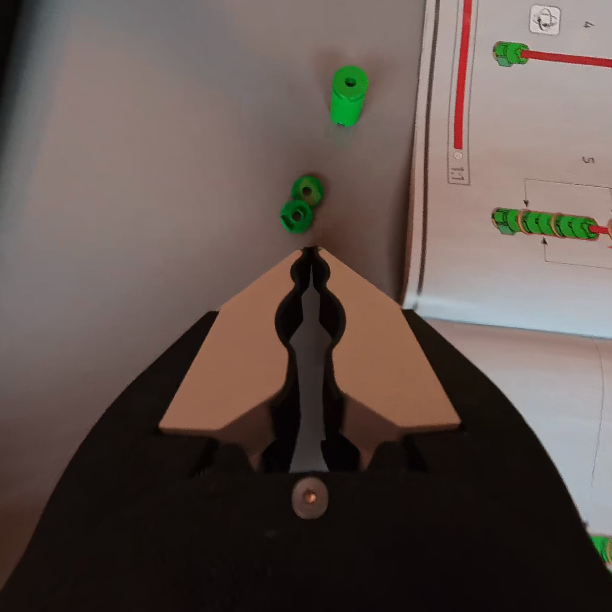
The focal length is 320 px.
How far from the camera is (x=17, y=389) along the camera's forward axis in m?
0.157

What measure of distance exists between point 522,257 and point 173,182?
0.171m

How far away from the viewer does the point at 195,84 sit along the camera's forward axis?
0.509 feet

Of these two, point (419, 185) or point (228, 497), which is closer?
point (228, 497)

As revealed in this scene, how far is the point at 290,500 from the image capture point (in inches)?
2.11

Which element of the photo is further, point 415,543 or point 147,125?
point 147,125

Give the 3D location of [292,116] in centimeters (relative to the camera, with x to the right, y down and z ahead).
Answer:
(-0.7, -9.9, 15.4)

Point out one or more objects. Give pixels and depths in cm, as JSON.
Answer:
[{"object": "open instruction booklet", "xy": [549, 126], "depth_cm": 14.8}]

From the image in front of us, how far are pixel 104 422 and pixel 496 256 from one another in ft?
0.504

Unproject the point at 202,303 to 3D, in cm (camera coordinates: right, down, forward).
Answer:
(-5.0, -0.3, 15.5)

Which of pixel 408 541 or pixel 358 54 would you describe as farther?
pixel 358 54

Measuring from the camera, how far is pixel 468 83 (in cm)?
15.0

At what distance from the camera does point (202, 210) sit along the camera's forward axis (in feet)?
0.509

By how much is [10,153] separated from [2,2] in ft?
0.233

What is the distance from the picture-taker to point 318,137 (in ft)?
0.503

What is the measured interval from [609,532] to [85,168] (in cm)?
30.2

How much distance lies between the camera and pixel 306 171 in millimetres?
154

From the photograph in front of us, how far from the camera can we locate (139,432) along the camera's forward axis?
0.067 meters
